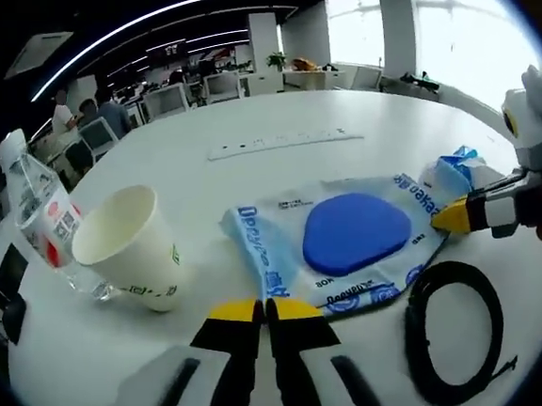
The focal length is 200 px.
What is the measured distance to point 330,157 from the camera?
0.296 m

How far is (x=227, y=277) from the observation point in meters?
0.159

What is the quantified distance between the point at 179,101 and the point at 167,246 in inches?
92.94

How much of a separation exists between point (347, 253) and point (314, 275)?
0.032 metres

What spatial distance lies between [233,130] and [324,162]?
253mm

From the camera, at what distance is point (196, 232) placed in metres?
0.202

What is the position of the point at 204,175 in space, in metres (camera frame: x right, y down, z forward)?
(-0.102, -0.043, 0.292)

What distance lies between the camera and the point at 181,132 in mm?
499

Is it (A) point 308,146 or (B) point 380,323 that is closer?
(B) point 380,323

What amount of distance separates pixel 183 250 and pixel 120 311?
0.096m

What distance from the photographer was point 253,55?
409.7cm

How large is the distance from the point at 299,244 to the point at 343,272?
4.5 cm

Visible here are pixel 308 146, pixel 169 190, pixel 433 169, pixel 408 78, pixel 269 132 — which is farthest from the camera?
pixel 408 78

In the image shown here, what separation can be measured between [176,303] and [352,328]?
0.456 feet

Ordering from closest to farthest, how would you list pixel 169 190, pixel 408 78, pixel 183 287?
pixel 183 287
pixel 169 190
pixel 408 78

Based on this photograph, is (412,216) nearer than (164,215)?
Yes

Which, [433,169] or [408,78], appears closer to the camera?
[433,169]

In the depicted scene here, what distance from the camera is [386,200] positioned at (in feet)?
0.620

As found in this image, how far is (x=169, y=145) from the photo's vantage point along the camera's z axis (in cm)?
43.4

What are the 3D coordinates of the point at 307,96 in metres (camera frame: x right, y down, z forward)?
(0.146, -0.431, 0.712)

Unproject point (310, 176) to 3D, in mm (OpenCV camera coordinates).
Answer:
(52, -36, 260)

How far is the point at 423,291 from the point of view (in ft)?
0.362

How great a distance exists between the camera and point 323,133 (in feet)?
1.220
